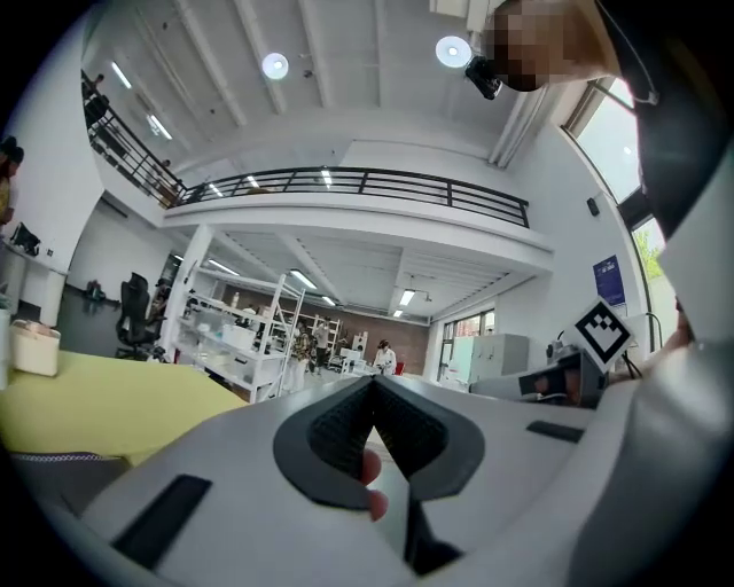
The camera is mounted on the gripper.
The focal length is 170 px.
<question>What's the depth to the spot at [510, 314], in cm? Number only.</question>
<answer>244.7</answer>
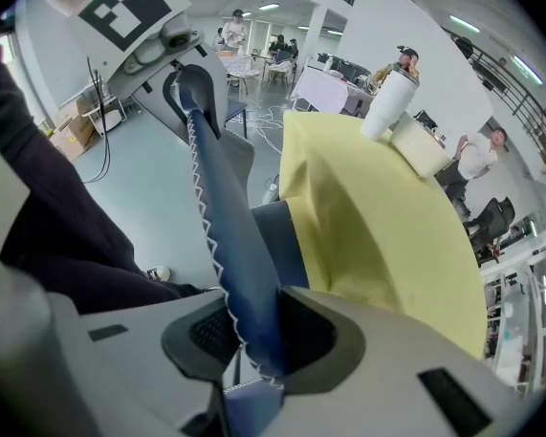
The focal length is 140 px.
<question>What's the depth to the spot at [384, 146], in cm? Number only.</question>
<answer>40.7</answer>
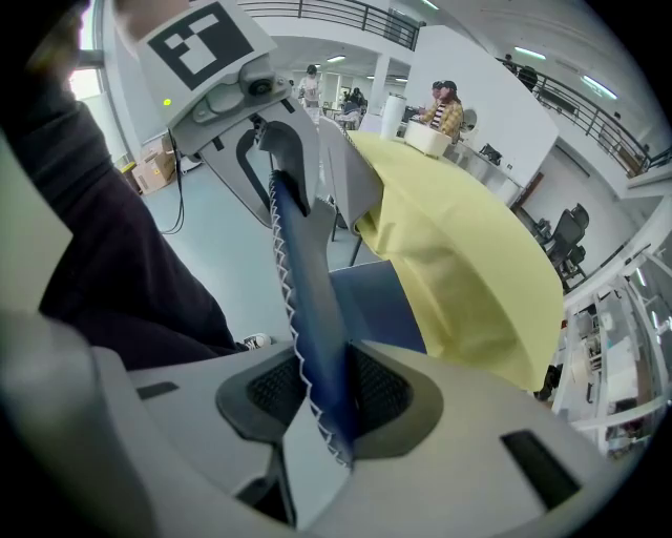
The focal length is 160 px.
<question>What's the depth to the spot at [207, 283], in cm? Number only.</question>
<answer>96.8</answer>
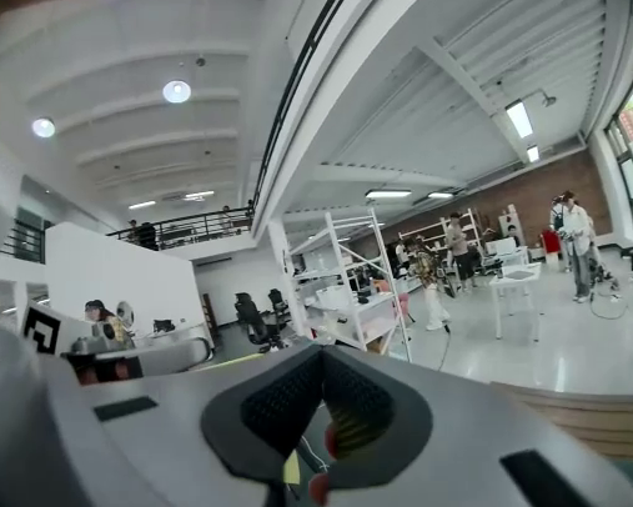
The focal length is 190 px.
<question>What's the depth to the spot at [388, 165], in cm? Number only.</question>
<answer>299.8</answer>
